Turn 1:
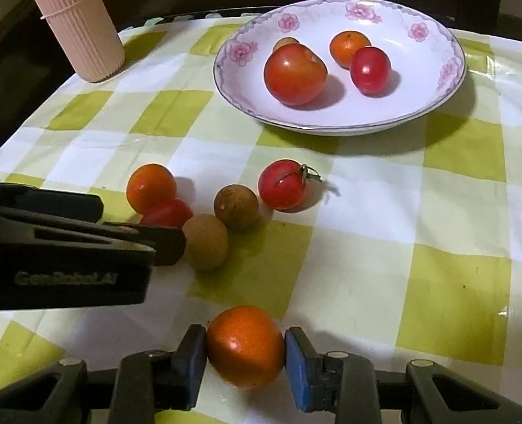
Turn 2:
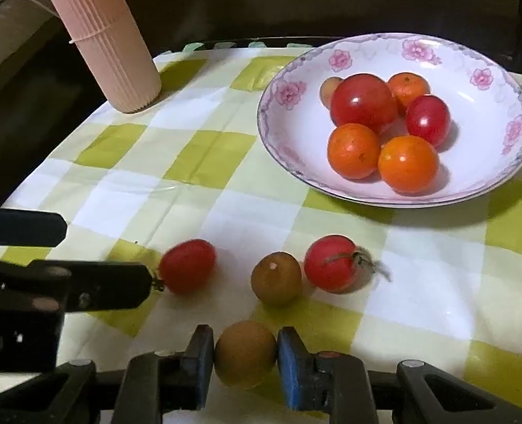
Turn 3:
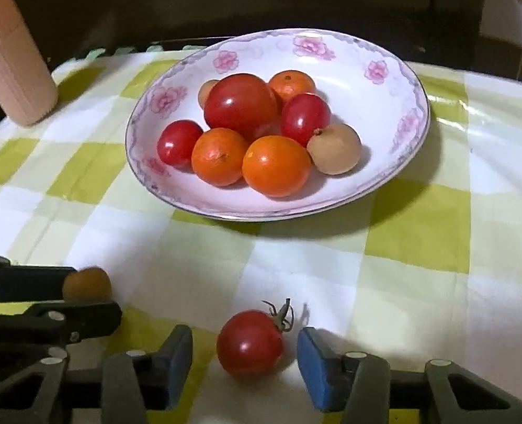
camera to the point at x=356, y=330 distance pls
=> 167 mm from the camera.
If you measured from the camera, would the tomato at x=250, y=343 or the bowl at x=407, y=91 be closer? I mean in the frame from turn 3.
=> The tomato sits closer.
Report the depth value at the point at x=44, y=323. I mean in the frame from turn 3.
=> 128 mm, roughly.
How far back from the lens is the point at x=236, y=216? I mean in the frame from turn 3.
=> Somewhere near 177 mm.
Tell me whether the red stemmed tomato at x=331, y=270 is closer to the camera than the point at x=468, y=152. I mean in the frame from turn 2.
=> yep
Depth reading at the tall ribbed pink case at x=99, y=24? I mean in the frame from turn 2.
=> It's 284 mm away.
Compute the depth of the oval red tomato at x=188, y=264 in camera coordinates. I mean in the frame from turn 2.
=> Close to 203 mm.
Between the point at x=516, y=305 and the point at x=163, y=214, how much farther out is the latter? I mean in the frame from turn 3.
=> I'd say 72 mm.
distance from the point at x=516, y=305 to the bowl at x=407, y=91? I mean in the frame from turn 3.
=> Just about 137 mm.
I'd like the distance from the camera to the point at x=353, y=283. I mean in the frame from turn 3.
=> Approximately 182 mm.
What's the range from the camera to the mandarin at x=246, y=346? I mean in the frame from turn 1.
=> Looks like 127 mm.
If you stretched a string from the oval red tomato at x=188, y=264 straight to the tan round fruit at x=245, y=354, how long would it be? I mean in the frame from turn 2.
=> It comes to 84 mm.
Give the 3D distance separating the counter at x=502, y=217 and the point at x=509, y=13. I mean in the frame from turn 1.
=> Straight line: 706 mm.
